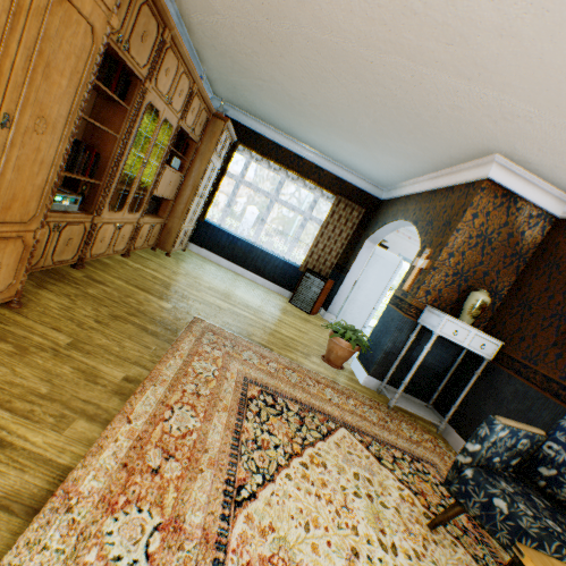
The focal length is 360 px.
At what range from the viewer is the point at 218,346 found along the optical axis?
3.64 metres

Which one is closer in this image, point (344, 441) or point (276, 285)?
point (344, 441)

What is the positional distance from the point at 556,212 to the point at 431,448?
10.5 ft

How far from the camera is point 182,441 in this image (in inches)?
78.3

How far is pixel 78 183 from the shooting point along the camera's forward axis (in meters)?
3.49

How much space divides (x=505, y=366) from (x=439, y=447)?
3.93 ft

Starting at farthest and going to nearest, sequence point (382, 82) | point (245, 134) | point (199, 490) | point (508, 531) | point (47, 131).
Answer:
point (245, 134), point (382, 82), point (47, 131), point (508, 531), point (199, 490)

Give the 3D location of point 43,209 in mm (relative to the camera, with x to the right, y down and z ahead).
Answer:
(-1613, -486, 2433)

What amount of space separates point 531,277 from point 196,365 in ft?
13.5

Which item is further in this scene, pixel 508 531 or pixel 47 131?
pixel 47 131

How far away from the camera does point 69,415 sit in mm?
1812

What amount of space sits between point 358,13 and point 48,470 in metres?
3.88

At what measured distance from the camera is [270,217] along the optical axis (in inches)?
3117

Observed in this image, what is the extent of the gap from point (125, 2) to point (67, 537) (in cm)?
342

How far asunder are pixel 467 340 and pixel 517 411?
895 mm

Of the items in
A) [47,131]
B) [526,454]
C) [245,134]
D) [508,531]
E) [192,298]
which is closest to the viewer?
[508,531]

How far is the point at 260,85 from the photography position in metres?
6.06

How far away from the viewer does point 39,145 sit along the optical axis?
214 centimetres

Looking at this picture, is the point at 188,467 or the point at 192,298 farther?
the point at 192,298

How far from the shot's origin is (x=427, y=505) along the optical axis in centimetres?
265

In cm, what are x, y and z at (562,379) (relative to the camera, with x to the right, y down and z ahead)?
(265, 93, 350)

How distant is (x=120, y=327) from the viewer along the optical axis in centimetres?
306

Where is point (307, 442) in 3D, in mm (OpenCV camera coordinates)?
(186, 1225, 2676)
